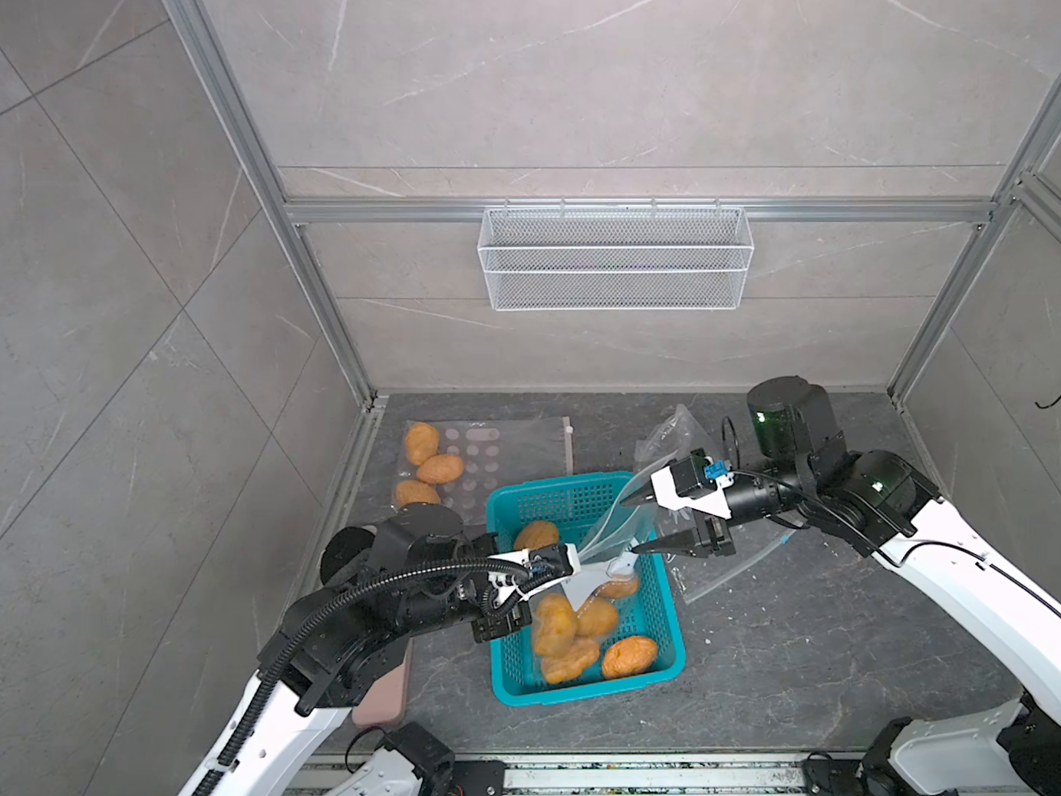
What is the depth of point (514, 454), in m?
1.134
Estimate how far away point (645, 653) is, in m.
0.813
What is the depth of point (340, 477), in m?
1.150
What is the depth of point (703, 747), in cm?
79.3
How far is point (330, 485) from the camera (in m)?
1.144
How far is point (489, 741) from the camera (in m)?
0.793
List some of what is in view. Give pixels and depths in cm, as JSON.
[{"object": "wrinkled brown potato", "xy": [423, 438], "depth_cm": 108.5}, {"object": "wrinkled orange potato bottom", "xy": [630, 656], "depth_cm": 80.9}]
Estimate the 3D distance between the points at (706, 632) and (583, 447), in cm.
43.4
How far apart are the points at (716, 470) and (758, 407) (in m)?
0.080
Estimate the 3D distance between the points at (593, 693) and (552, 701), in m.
0.056
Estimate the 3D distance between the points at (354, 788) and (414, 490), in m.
0.507
